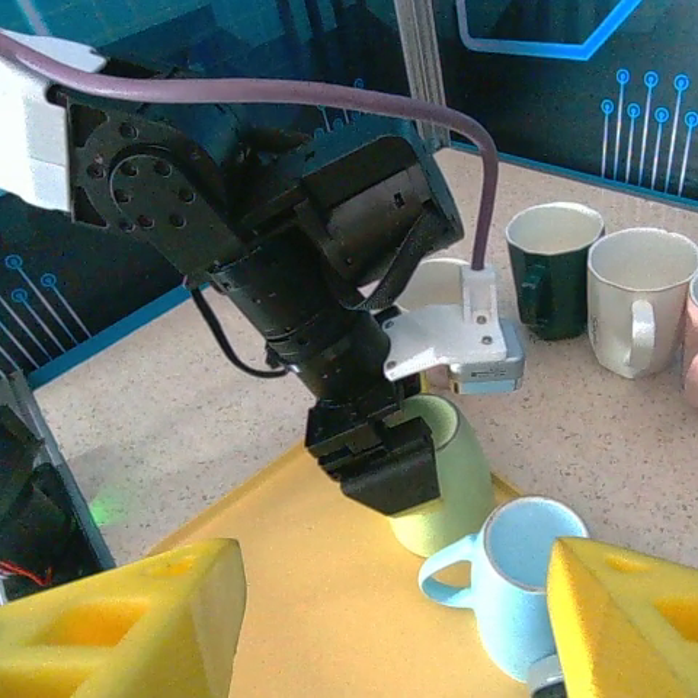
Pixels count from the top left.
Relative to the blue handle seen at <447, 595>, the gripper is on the left.
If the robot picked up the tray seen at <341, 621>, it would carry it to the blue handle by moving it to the right in the frame.
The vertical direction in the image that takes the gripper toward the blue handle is down.
